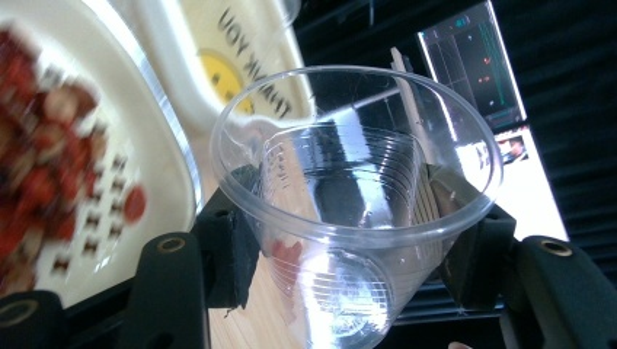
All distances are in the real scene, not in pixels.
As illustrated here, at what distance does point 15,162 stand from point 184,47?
85 millimetres

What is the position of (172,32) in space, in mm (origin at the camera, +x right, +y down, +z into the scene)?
(-65, -68, 152)

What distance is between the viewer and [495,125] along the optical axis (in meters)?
1.63

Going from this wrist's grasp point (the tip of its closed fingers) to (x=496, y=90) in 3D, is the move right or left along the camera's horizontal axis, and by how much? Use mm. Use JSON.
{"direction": "right", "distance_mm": 957}

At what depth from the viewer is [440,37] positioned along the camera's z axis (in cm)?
163.7

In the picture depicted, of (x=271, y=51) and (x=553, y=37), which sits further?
(x=553, y=37)

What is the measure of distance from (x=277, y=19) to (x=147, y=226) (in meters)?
0.22

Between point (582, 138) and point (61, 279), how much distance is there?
6.868ft

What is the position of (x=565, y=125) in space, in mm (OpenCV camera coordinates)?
(1306, -246, 1592)

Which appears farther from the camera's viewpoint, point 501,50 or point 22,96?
point 501,50

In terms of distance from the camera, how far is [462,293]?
8.0cm

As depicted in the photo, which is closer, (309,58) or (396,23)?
(396,23)

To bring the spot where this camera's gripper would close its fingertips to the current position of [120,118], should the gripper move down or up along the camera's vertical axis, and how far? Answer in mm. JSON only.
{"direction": "up", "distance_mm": 35}

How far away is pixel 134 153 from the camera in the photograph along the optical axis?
16.2cm

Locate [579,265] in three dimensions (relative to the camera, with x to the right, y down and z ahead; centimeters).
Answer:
(5.3, 1.8, 6.1)

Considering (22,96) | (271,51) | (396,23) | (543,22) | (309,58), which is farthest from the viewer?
(309,58)

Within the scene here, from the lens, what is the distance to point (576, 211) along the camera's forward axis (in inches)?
65.52

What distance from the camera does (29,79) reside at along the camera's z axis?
12.3 centimetres

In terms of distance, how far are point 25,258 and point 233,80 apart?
0.24 m

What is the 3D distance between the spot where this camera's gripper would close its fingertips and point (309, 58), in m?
2.17

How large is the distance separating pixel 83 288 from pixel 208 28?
0.26m

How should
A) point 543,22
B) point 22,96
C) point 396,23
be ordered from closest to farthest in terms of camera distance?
point 22,96 < point 543,22 < point 396,23

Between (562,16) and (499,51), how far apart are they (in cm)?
30.9

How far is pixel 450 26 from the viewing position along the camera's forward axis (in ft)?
5.29

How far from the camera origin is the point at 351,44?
200.3 centimetres

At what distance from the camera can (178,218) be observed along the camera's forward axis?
15.6 cm

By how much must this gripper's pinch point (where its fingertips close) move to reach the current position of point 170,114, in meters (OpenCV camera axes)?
(-0.079, -0.037, 0.049)
